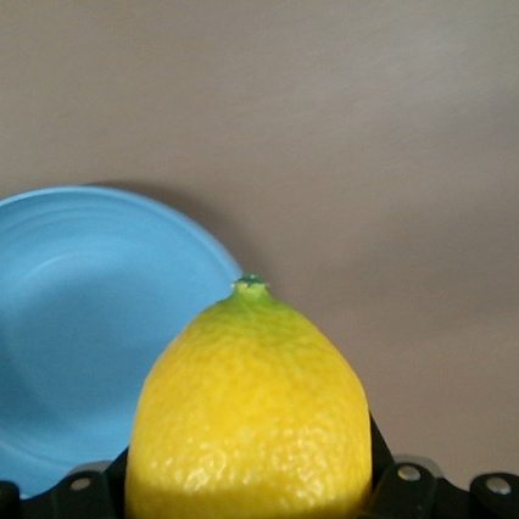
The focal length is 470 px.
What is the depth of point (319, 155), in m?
0.290
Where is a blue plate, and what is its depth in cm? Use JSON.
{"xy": [42, 311], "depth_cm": 27.9}
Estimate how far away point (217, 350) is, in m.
0.119
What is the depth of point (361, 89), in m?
0.284
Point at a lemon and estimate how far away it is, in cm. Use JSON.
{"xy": [250, 451], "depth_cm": 10.4}
